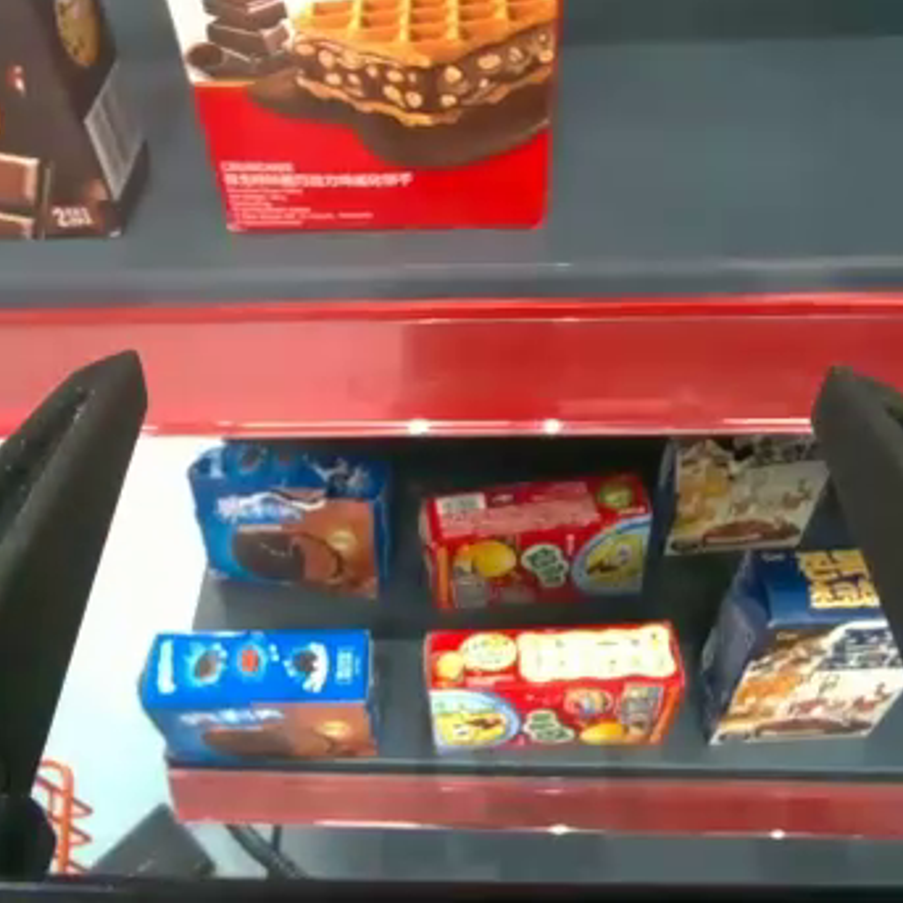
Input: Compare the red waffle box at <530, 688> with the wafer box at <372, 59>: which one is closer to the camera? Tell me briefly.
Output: The wafer box, it seems.
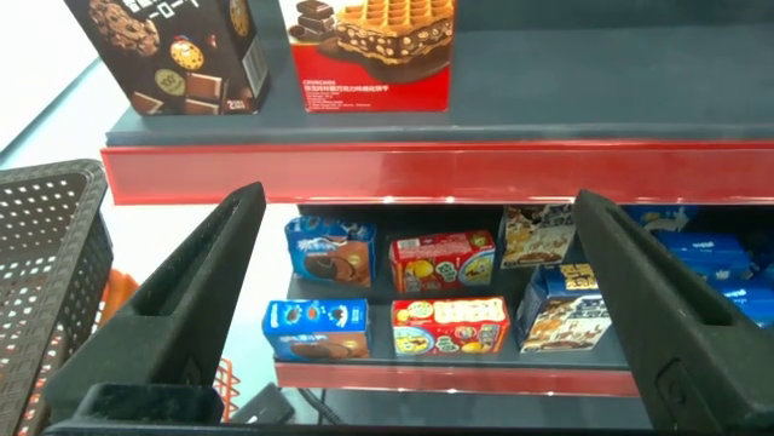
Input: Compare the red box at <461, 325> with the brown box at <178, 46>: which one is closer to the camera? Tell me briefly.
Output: The brown box, it seems.
